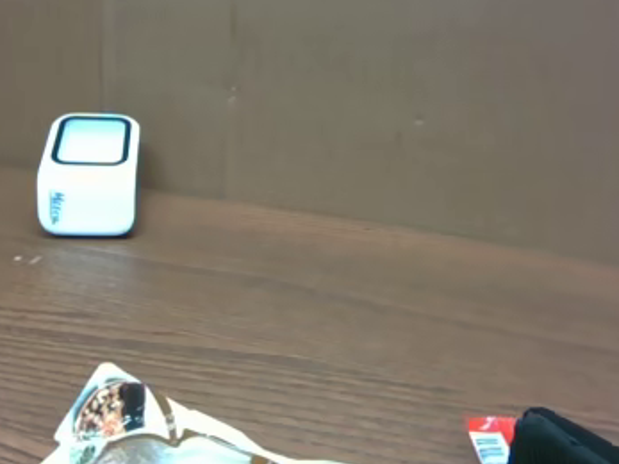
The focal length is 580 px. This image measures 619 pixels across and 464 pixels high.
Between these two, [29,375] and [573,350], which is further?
[573,350]

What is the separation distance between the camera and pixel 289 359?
1.329 feet

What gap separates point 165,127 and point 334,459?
0.418 metres

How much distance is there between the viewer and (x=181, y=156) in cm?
63.6

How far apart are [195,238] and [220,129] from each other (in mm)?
134

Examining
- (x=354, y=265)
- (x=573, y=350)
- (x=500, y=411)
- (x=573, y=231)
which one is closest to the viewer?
(x=500, y=411)

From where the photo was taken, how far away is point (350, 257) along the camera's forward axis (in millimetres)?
551

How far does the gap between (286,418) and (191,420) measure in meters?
0.077

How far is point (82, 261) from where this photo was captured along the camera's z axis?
0.488 m

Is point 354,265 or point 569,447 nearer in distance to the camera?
point 569,447

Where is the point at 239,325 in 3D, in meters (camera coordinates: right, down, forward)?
(-0.053, 0.070, 0.434)

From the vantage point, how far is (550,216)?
60.1cm

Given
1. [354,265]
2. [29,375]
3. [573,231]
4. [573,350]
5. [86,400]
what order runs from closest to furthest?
[86,400], [29,375], [573,350], [354,265], [573,231]

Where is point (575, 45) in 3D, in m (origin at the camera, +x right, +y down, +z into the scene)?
(0.231, -0.164, 0.535)

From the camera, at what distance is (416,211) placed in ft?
2.030

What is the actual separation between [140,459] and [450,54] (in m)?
0.447

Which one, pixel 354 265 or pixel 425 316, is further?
pixel 354 265

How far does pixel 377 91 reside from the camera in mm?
576

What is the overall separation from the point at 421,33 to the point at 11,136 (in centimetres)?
48.0

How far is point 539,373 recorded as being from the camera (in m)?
0.429

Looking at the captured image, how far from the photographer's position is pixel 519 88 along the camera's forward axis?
1.824 ft

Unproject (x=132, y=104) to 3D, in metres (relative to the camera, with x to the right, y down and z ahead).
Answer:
(-0.195, -0.141, 0.619)

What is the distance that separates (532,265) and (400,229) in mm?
128
